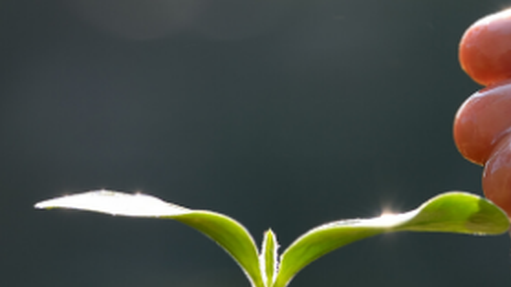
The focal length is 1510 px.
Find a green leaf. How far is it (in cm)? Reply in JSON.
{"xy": [394, 222], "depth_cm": 25.0}
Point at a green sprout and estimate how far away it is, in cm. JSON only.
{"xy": [286, 267], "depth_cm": 27.2}
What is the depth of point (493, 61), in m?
0.337
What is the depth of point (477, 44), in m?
0.339
